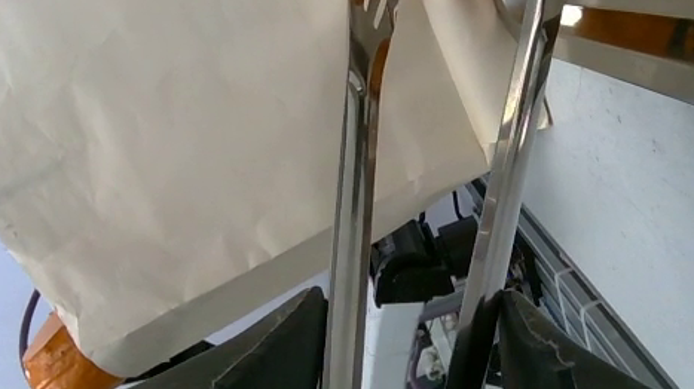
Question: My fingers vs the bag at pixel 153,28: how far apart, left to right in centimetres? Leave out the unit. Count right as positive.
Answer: -13.3

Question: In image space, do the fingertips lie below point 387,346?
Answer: no

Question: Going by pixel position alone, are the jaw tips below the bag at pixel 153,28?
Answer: yes

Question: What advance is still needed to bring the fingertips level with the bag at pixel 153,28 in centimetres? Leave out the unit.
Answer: 17.4

